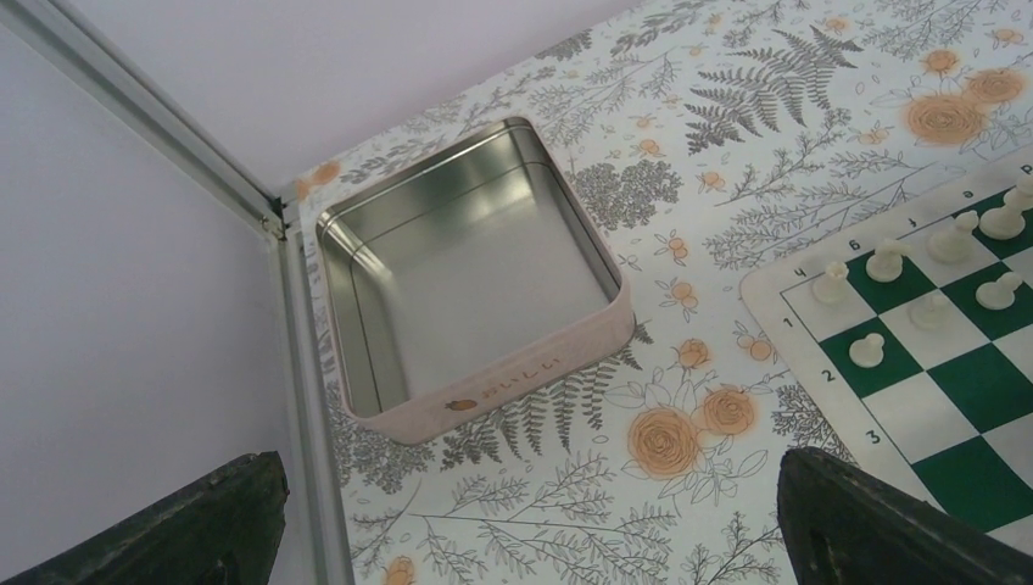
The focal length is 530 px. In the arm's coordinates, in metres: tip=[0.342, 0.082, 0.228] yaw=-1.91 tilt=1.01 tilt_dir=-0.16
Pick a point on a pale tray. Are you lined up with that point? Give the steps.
Pale tray: at (512, 384)
Going straight down, the gripper lands at: (646, 566)
Error right in the picture ≈ -0.066 m
Error up in the picture ≈ 0.099 m
Picture right, in the arm's axes = (cos(yaw), sin(yaw)) = (cos(-1.91), sin(-1.91)) = (-0.333, -0.943)
Picture up, in the arm's axes = (-sin(yaw), cos(yaw)) = (0.943, -0.333)
Move = error right × picture right + error up × picture up = -0.066 × (-0.333, -0.943) + 0.099 × (0.943, -0.333) = (0.115, 0.029) m
New position = tip + move = (0.342, 0.082) + (0.115, 0.029) = (0.457, 0.111) m
Length of the move = √(0.115² + 0.029²) = 0.119 m
Lined up (within 0.02 m)? 0.119 ≥ 0.02, so no
